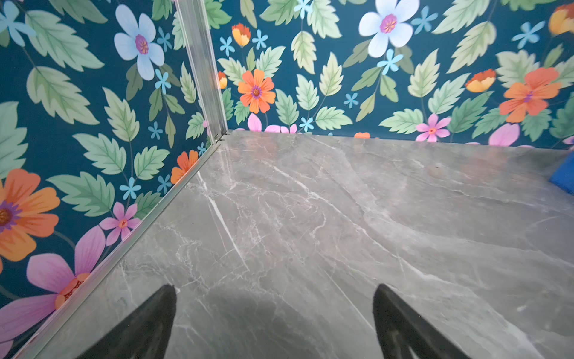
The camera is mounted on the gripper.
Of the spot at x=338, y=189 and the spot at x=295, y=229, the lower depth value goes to the spot at x=295, y=229.
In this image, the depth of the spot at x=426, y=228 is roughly 244 mm.
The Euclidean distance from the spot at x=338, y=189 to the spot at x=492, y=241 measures 178 mm.
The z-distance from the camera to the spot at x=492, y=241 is 224 mm.
